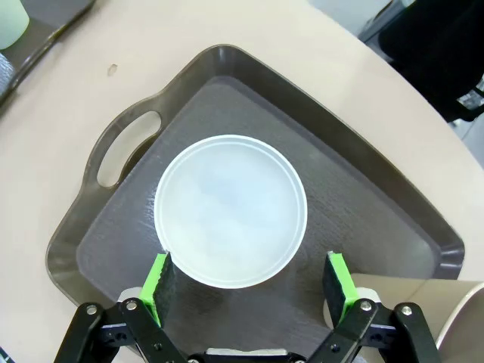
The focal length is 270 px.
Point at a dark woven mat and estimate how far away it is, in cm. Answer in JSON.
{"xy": [355, 219], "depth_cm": 26.2}
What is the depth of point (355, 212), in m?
0.263
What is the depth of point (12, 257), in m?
0.212
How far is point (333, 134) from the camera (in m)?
0.263
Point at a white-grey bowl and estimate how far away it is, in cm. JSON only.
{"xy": [231, 219], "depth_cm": 22.9}
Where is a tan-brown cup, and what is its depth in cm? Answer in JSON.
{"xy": [446, 318], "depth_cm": 9.7}
